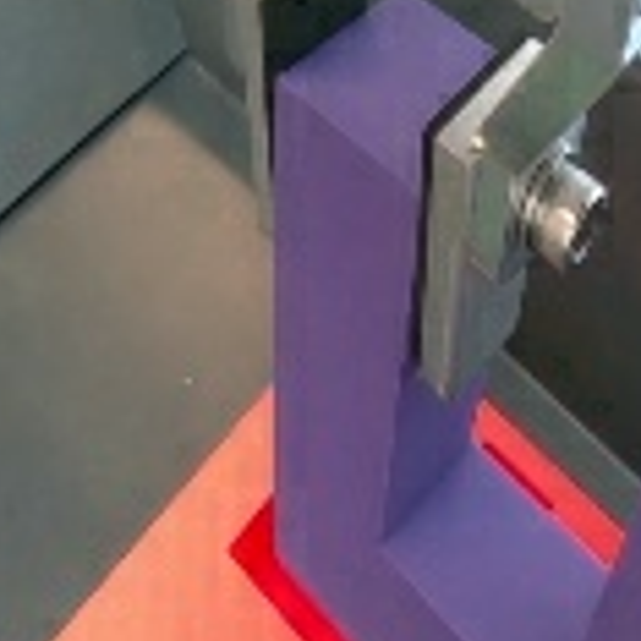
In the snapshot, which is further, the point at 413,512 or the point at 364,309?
the point at 413,512

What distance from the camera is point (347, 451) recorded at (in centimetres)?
16.3

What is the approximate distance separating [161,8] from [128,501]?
272mm

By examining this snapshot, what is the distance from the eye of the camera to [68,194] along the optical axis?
55.9cm

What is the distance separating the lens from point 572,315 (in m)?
0.467

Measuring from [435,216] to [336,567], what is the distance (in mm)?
82

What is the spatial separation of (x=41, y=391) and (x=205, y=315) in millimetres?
100

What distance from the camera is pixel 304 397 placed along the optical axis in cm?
16.6

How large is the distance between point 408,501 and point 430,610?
0.017 m

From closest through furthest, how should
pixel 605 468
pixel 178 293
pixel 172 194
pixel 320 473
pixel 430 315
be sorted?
1. pixel 430 315
2. pixel 320 473
3. pixel 605 468
4. pixel 178 293
5. pixel 172 194

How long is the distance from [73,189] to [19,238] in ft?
0.141

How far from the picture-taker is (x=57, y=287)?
20.74 inches

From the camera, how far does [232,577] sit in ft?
1.268

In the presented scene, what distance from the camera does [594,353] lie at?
465 mm

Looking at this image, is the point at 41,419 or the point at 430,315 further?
the point at 41,419

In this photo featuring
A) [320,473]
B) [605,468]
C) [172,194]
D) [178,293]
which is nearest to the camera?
[320,473]

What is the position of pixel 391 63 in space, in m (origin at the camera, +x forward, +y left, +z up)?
(0.139, -0.011, 0.030)

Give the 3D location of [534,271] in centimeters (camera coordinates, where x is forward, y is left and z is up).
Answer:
(47.7, -11.8, 2.0)

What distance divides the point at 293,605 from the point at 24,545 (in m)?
0.147

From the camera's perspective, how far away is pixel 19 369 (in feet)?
1.642

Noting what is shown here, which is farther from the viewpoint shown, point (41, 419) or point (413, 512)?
point (41, 419)

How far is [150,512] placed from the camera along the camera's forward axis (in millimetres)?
459

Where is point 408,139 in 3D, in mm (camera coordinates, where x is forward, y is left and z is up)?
(128, -13, 20)
